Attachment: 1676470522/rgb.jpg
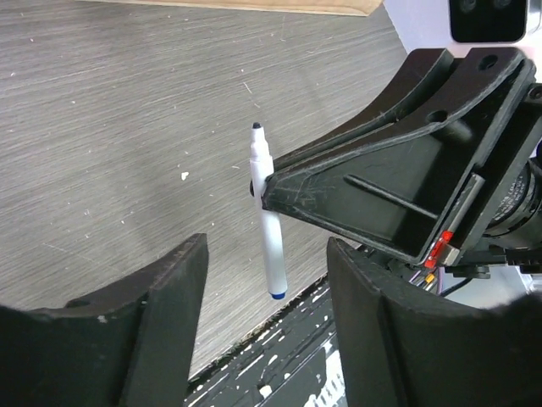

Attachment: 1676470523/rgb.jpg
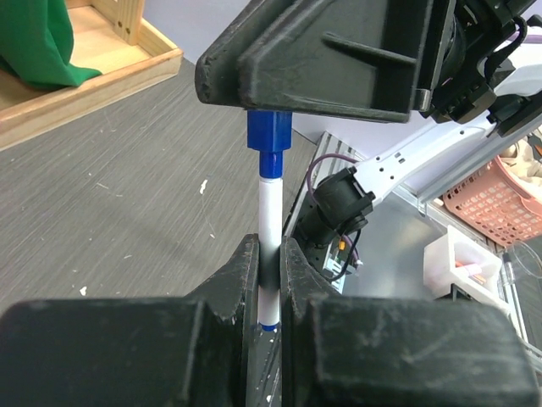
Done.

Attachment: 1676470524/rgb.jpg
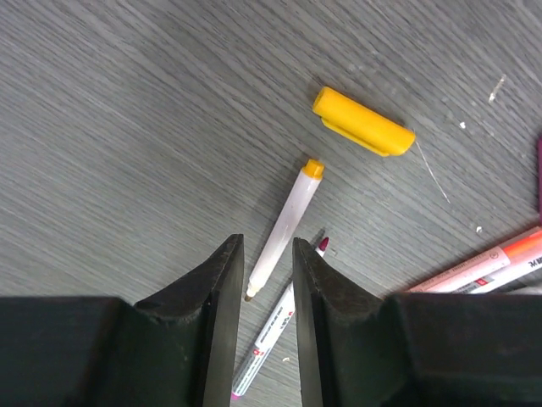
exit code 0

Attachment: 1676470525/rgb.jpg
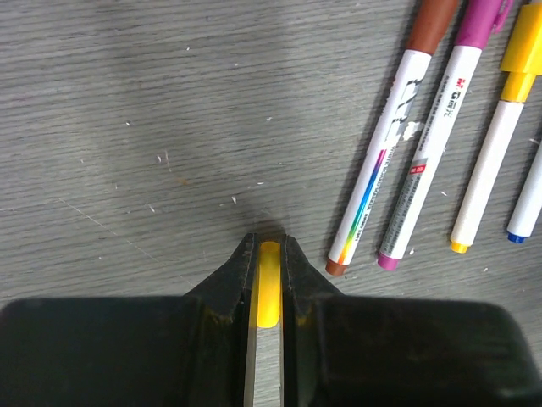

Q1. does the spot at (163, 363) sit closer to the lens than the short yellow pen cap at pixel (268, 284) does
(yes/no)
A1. yes

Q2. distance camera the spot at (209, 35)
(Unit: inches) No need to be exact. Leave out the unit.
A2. 5

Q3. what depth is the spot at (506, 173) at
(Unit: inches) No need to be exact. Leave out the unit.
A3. 6

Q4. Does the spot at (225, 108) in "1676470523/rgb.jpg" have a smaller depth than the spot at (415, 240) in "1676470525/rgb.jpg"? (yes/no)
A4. no

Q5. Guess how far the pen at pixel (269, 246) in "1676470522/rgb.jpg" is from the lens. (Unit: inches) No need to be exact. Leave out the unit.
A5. 6

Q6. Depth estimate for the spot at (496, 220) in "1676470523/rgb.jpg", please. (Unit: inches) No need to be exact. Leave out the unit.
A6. 32

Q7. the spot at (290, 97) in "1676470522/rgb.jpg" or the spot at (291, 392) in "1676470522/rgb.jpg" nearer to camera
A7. spot at (291, 392) in "1676470522/rgb.jpg"

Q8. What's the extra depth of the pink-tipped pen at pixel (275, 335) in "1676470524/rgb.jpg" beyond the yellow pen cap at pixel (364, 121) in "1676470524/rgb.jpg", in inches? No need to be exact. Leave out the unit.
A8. 2

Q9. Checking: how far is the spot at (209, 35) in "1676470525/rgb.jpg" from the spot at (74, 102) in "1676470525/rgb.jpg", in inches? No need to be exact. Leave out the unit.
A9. 2

